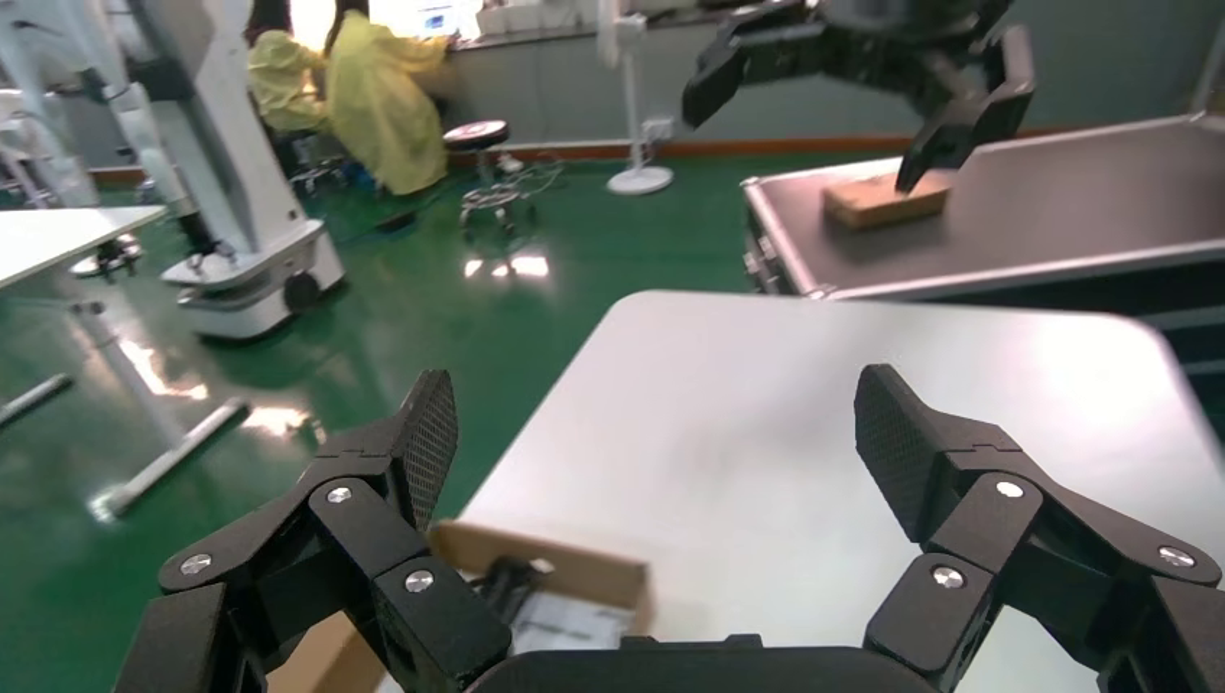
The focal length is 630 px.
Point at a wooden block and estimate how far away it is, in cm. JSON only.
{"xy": [866, 202], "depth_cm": 144.6}
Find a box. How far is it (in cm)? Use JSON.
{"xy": [334, 664], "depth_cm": 40.1}
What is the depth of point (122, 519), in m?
1.651
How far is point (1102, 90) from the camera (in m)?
2.817
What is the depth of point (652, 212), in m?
3.026
